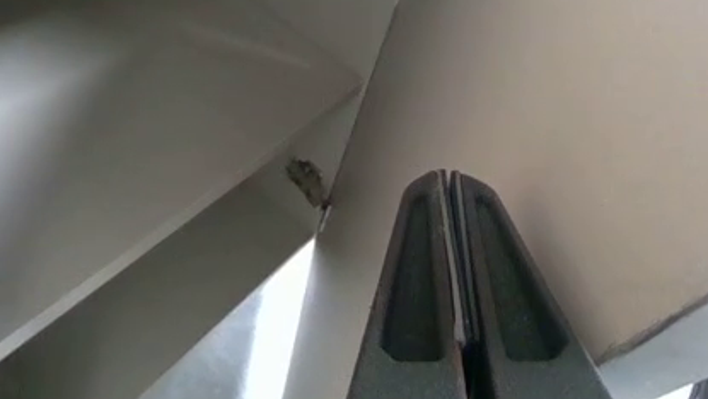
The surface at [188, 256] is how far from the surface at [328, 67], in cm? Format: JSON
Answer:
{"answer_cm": 29.1}
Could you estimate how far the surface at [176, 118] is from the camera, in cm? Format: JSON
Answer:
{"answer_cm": 44.7}
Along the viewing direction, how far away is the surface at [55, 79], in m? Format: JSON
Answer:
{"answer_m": 0.433}
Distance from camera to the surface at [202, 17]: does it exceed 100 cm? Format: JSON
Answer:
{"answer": false}
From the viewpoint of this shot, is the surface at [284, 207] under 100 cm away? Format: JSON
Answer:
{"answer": true}
